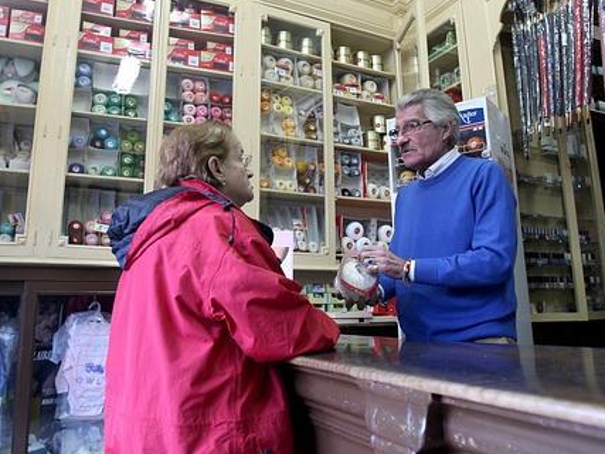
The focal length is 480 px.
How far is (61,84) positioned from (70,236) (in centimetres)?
75

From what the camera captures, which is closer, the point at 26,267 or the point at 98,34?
the point at 26,267

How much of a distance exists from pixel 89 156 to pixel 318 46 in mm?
1606

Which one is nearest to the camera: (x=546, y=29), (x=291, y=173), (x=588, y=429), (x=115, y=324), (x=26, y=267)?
(x=588, y=429)

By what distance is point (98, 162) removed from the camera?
2501mm

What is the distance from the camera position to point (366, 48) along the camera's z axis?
344cm

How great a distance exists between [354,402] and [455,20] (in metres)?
2.78

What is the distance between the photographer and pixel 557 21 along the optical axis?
2.37m

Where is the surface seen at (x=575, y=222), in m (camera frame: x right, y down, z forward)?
(1.48, -0.03, 2.69)

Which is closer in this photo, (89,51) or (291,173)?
(89,51)

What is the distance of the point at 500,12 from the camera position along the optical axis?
8.60 feet

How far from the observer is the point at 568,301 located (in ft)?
8.64

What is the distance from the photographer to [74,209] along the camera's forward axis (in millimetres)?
2386

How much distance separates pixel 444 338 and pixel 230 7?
2.37 metres

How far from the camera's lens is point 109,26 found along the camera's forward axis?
262cm

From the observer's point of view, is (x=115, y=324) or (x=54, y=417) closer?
(x=115, y=324)

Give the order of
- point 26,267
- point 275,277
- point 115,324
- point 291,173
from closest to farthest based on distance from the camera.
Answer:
1. point 275,277
2. point 115,324
3. point 26,267
4. point 291,173

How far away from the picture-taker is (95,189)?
97.8 inches

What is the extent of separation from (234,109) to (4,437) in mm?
1935

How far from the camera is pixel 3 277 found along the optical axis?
2.00 metres

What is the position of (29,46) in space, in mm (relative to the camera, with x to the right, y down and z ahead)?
(-1379, -911, 2361)

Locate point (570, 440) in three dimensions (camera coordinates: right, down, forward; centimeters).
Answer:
(20, 16, 36)

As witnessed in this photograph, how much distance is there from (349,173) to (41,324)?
6.50ft
